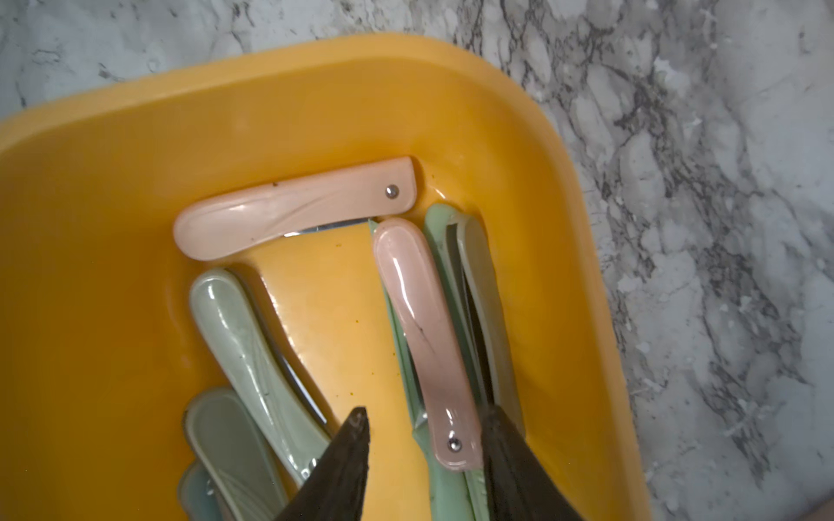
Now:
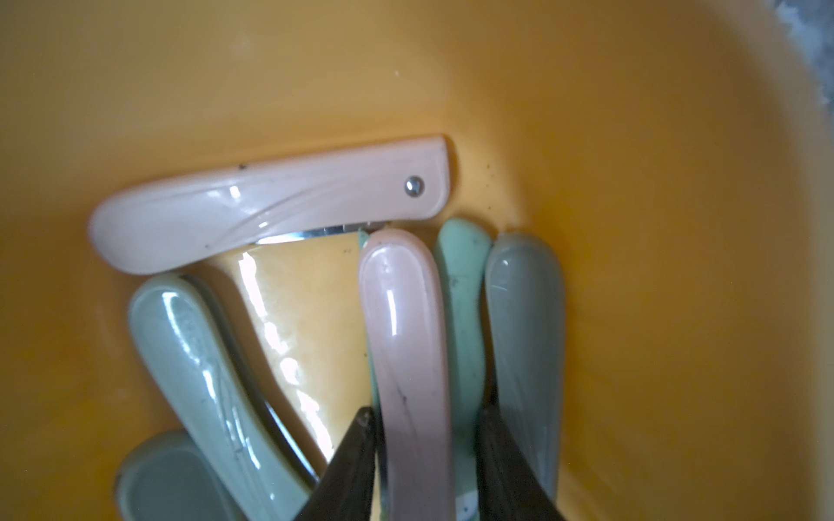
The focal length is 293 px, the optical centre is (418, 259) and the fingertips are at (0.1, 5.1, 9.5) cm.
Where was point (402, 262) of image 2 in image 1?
[401, 238]
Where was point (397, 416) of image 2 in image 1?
[419, 343]
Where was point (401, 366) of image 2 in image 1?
[414, 309]
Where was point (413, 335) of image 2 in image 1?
[418, 285]
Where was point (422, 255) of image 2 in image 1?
[415, 231]
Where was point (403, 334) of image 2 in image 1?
[410, 286]
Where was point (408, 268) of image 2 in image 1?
[406, 241]
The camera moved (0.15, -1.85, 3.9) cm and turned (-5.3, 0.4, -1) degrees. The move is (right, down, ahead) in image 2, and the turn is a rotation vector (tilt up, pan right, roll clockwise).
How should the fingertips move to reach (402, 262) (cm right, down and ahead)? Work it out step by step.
Same point in image 1: (401, 238)
Lens distortion: small
With the camera's turn undone = (401, 238) rotated by (5.3, -0.4, 1) degrees = (399, 210)
Parallax in y = 210 - 262 = -52 px
Pixels from centre = 210 - 259 = -49 px
Depth = (focal length * move down - pixels from centre * move ahead) / parallax = (293 * (-1.85) - (-49) * 3.9) / (-52) = (-542.05 - (-191.1)) / (-52) = -350.95 / (-52) = 6.7 cm
Right of the camera = (x - centre x) * depth / focal length = (402 - 418) * 6.7 / 293 = -0.4 cm
Down from the camera = (y - centre y) * depth / focal length = (262 - 259) * 6.7 / 293 = 0.1 cm
From the fingertips = (right, down, depth) - fingertips = (-0.4, 0.1, 6.7) - (0.1, 5.1, 9.5) = (-0.5, -5.0, -2.8) cm
Would closing now pinch that exact spot? no
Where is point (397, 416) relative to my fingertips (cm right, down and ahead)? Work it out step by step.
Same point in image 1: (419, 343)
Lens distortion: small
With the camera's turn undone = (419, 343) rotated by (5.3, -0.4, 1) degrees = (416, 314)
Parallax in y = 314 - 416 = -102 px
Pixels from centre = 314 - 259 = 55 px
Depth = (focal length * move down - pixels from centre * move ahead) / parallax = (293 * (-1.85) - 55 * 3.9) / (-102) = (-542.05 - 214.5) / (-102) = -756.55 / (-102) = 7.4 cm
Right of the camera ~ -0.5 cm
Down from the camera ~ 3.7 cm
From the fingertips = (right, down, depth) - fingertips = (-0.5, 3.7, 7.4) - (0.1, 5.1, 9.5) = (-0.6, -1.4, -2.1) cm
Would closing now pinch that exact spot? no
